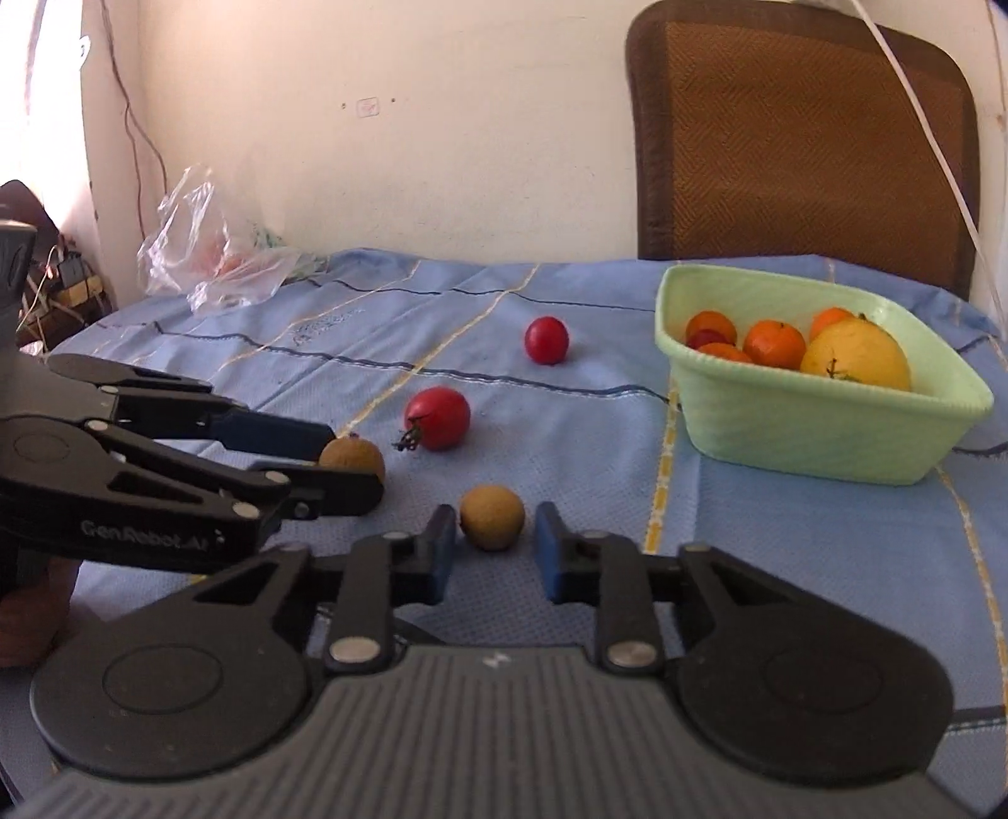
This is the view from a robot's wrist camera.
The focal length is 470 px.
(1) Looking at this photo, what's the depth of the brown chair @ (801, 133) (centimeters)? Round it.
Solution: approx. 31 centimeters
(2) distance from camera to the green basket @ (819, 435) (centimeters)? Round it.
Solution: approx. 15 centimeters
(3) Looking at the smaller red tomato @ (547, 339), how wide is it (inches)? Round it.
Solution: approx. 1 inch
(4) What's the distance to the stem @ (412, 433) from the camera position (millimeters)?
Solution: approx. 204 millimeters
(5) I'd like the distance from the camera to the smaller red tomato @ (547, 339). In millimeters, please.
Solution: approx. 279 millimeters
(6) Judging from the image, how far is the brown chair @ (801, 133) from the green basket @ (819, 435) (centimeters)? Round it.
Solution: approx. 34 centimeters
